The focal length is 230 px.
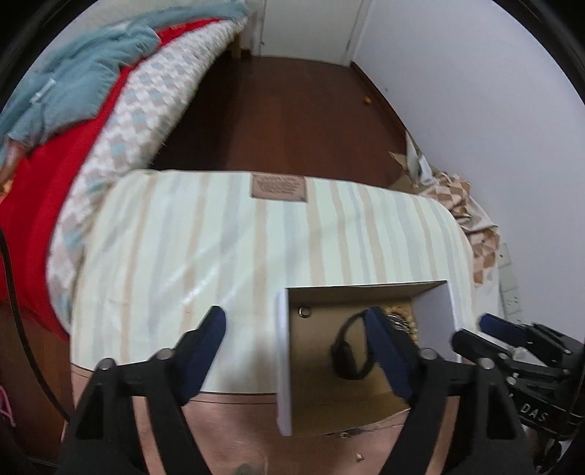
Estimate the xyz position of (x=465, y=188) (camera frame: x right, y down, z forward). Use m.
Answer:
(0.583, -0.202, 0.578)

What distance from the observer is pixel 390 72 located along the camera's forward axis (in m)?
1.105

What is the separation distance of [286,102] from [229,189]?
3.859 feet

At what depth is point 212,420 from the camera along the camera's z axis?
0.554 ft

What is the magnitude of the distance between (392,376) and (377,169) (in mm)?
1108

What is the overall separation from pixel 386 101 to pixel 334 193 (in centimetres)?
146.7

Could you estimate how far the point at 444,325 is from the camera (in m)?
0.193

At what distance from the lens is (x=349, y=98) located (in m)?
1.290

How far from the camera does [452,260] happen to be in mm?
292

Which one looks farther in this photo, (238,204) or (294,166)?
(294,166)

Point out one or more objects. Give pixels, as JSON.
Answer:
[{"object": "ring", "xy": [304, 311]}]

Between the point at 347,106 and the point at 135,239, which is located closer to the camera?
the point at 135,239

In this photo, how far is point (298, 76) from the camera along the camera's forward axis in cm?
134.3

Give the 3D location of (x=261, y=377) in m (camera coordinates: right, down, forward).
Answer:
(-0.034, 0.131, 0.198)

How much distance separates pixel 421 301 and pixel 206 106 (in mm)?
1349

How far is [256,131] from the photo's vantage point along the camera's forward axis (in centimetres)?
98.4

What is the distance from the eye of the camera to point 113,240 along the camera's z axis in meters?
0.222

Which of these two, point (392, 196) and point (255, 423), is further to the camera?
point (392, 196)
